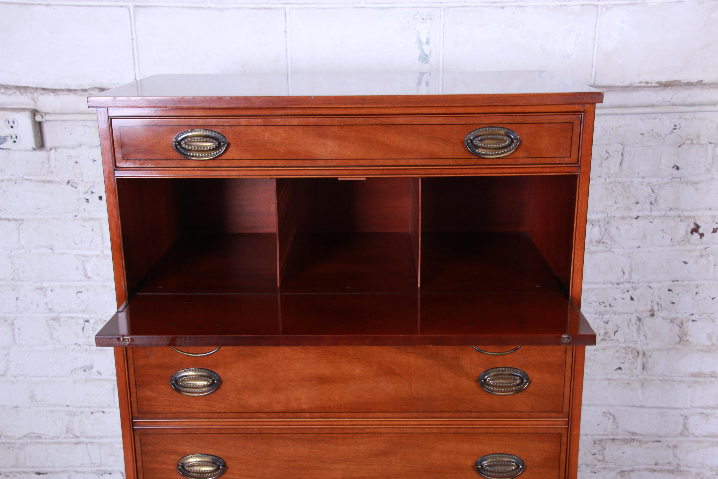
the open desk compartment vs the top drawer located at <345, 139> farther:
The open desk compartment
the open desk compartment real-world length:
0.87 metres
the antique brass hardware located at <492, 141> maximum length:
0.10 metres
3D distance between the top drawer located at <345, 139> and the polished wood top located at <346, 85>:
0.20 metres
